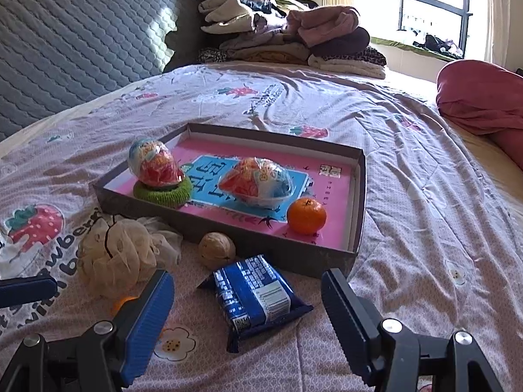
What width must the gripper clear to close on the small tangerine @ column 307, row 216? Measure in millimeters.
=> 37
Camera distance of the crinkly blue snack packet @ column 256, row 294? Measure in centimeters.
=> 17.8
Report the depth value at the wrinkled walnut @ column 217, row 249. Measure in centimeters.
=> 21.2
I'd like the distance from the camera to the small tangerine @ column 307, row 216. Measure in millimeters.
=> 243
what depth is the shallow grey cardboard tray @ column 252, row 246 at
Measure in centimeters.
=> 22.8
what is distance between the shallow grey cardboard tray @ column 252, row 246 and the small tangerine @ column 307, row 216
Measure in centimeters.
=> 5.9
